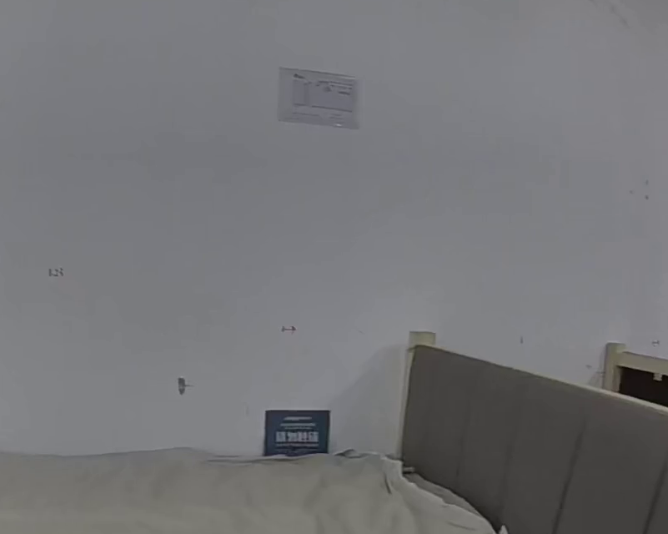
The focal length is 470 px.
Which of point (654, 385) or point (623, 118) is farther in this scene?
point (623, 118)

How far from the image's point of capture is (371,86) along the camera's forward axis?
4.371 feet

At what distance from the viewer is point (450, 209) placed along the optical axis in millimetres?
1379

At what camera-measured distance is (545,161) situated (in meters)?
1.50

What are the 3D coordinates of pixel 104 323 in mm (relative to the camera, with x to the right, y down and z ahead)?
(-575, 131, 1092)

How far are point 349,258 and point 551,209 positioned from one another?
2.410 ft

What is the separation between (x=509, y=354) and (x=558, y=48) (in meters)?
1.12

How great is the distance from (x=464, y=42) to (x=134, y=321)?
1.32 meters

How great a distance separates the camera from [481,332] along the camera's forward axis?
4.557ft

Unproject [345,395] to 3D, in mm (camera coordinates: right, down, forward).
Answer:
(37, 345, 1259)

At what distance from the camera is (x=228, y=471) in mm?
984

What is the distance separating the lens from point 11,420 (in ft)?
3.26

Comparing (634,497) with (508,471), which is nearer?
(634,497)

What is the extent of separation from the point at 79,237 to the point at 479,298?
112.8 cm

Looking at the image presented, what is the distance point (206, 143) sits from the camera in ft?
3.91

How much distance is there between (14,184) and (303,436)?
1.03 metres

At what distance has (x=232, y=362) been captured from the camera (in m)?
1.18

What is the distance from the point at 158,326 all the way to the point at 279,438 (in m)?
0.44

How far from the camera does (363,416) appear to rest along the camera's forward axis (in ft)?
4.16

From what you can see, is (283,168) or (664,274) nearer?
(283,168)

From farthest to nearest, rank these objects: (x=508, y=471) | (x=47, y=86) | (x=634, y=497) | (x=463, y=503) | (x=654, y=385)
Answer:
(x=654, y=385) > (x=47, y=86) > (x=463, y=503) > (x=508, y=471) > (x=634, y=497)

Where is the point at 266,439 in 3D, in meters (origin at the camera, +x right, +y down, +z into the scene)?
(-0.173, 0.455, 1.189)

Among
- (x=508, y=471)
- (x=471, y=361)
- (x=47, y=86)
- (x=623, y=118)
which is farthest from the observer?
(x=623, y=118)
